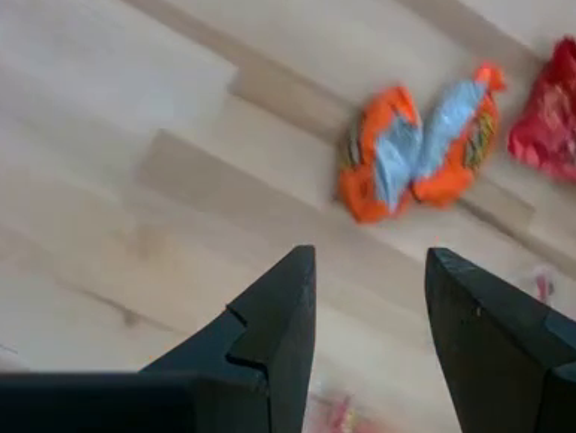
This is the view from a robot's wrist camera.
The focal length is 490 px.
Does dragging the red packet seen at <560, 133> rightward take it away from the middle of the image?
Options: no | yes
yes
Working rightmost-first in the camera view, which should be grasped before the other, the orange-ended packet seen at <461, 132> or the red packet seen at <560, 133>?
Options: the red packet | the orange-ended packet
the red packet
